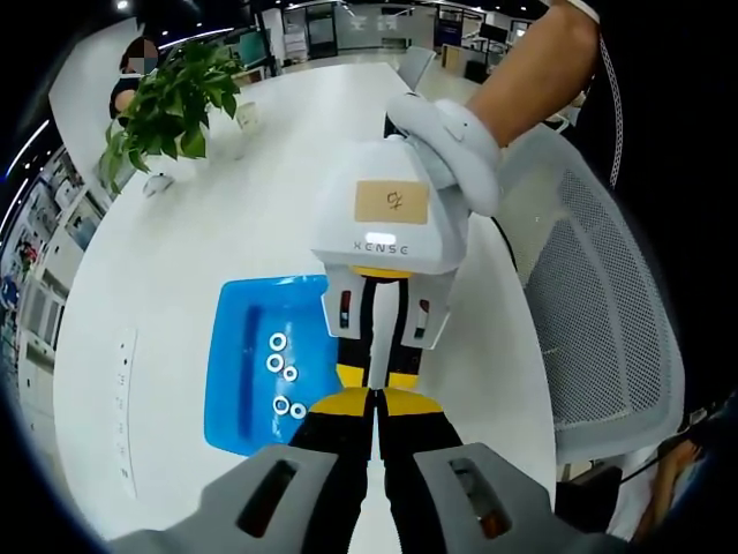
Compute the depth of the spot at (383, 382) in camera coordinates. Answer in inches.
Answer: 8.7
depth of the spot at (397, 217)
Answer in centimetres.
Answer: 8.0
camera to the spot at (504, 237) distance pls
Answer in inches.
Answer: 12.3
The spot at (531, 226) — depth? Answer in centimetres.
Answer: 30.8
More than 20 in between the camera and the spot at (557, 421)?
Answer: no
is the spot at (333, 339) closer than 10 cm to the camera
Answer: no
